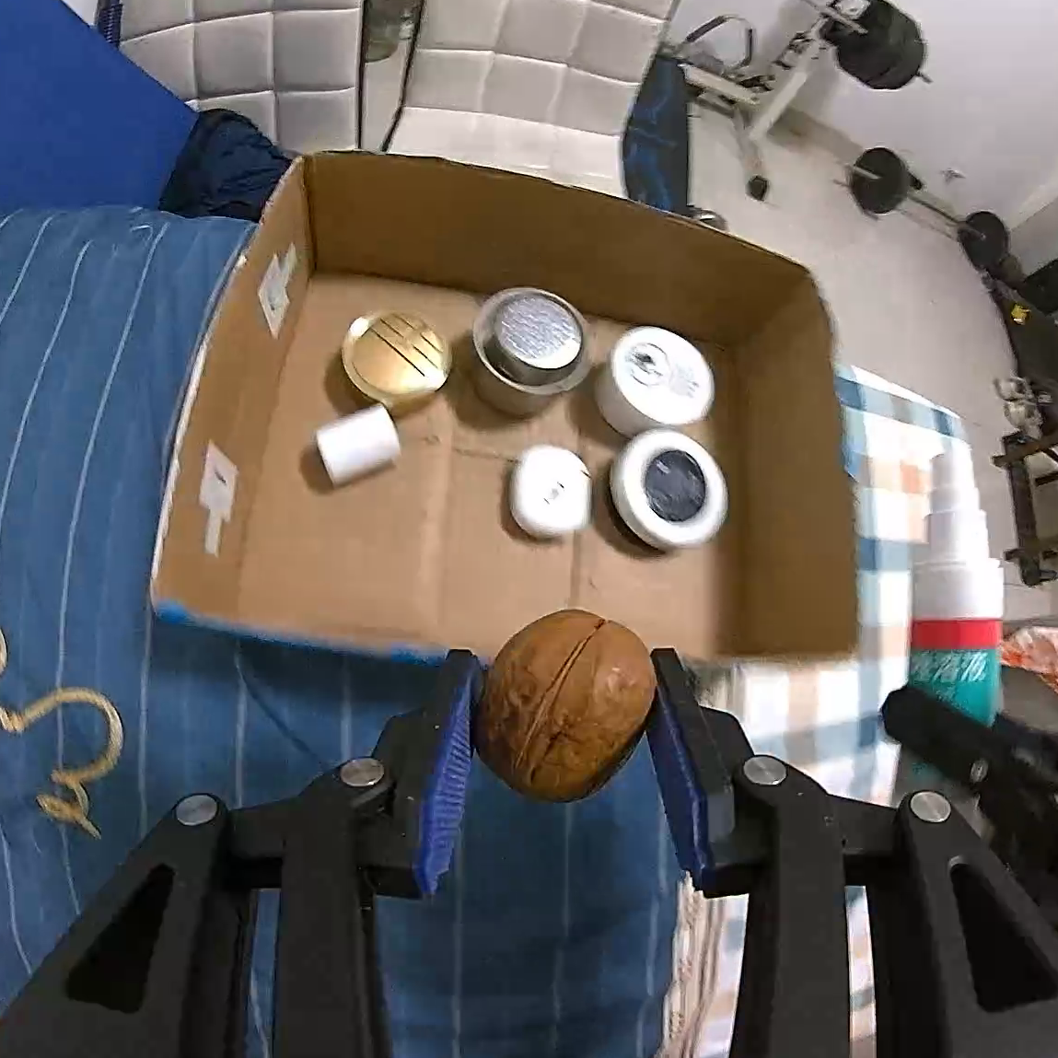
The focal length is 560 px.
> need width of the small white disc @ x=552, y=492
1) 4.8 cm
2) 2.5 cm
1)
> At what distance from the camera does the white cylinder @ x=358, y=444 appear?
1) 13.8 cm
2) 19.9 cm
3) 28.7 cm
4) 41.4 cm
3)
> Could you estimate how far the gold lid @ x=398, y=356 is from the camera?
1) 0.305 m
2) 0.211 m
1)
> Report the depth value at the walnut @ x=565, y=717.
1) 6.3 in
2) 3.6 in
2)
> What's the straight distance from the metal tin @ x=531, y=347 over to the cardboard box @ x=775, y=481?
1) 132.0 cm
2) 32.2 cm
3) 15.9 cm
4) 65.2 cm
3)
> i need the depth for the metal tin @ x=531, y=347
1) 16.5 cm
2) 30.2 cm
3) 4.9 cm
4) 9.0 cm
2)
